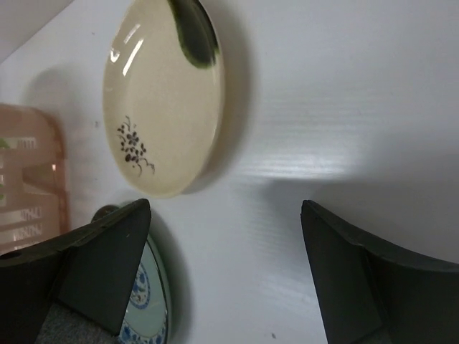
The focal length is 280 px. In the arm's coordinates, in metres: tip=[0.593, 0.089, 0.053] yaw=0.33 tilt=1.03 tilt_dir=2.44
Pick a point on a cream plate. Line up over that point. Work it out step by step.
Cream plate: pixel (163, 78)
Where the gripper would land: (257, 199)
Gap right in the image ≈ -0.087 m
Gap up in the image ≈ 0.088 m
Image right, in the arm's axes = (cos(yaw), sin(yaw)) = (cos(0.33), sin(0.33)) = (0.946, 0.324)
Image up, in the arm's axes = (-sin(yaw), cos(yaw)) = (-0.324, 0.946)
Move = gap right × image right + gap up × image up = -0.087 × (0.946, 0.324) + 0.088 × (-0.324, 0.946) = (-0.111, 0.055) m
New position = tip + move = (0.593, 0.089) + (-0.111, 0.055) = (0.482, 0.144) m
Length of the move = √((-0.111)² + 0.055²) = 0.124 m
Lined up to begin with (within 0.02 m)? 0.124 ≥ 0.02, so no
